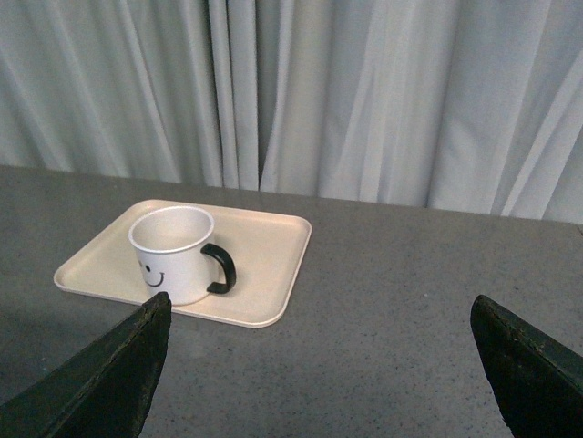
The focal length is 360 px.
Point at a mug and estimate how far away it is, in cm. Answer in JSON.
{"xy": [180, 259], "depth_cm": 38.3}
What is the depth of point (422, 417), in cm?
31.5
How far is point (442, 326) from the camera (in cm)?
39.9
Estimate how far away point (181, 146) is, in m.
0.681
